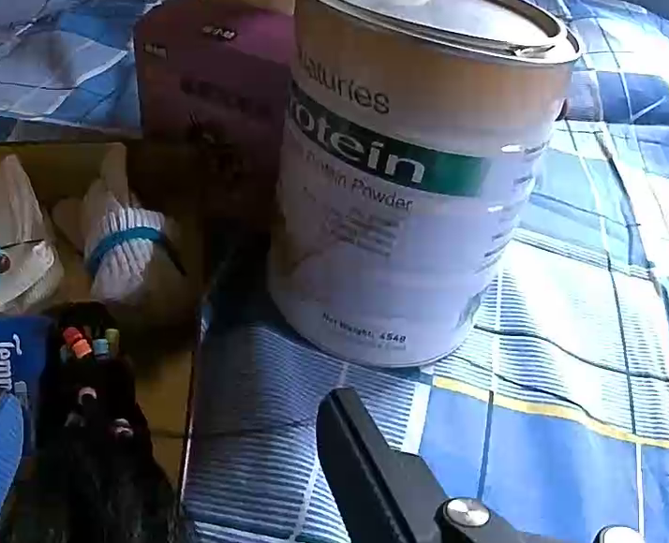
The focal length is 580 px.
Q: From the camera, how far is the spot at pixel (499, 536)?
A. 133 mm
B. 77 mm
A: B.
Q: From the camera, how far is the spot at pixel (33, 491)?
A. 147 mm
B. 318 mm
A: A.
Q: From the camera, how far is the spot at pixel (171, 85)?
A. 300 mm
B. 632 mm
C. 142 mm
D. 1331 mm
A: A.
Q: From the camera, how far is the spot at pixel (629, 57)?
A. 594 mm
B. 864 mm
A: A.
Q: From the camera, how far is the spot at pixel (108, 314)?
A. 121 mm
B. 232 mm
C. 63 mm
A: B.
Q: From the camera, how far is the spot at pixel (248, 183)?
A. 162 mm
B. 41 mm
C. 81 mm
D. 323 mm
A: D.
